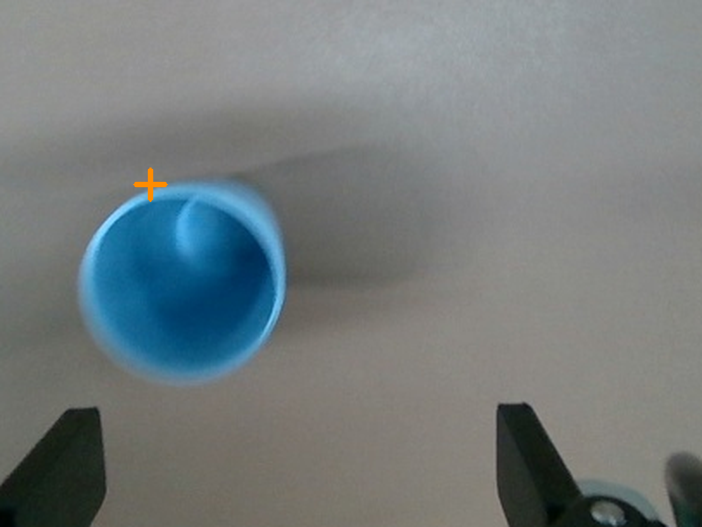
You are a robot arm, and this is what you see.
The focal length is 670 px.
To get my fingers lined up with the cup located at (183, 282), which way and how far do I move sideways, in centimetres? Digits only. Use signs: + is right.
-6.7
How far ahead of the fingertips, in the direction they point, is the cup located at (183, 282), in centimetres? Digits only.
16.4
